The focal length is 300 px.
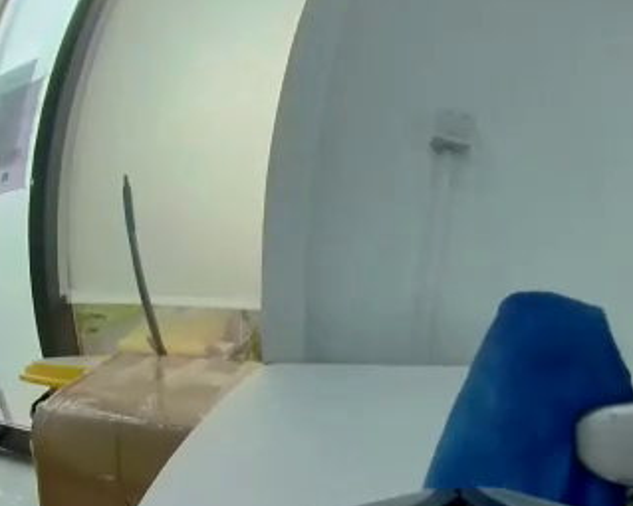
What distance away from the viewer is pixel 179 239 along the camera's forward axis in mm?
1030

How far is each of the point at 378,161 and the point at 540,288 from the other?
0.500m

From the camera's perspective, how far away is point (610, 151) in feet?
1.854

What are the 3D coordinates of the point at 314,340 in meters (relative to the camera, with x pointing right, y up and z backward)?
(-0.011, -0.189, -0.666)

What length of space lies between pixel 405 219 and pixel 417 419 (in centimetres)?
43.2

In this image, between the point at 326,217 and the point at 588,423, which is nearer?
the point at 588,423

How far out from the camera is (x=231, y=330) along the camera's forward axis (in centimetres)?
112.6

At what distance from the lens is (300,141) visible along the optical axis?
2.111 ft

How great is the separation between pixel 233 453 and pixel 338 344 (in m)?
0.405

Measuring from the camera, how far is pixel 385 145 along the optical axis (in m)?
0.641

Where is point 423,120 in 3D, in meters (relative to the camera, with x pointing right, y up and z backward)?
(0.209, 0.299, -0.632)

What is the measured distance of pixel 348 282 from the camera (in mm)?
656

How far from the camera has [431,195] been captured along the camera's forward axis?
63.3cm

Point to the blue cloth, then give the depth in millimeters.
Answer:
[524, 385], 73 millimeters

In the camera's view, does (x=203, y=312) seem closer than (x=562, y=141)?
No

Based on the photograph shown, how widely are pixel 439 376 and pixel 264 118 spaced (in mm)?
888

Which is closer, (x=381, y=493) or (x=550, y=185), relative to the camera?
(x=381, y=493)

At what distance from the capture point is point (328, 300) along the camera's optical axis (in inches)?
26.00
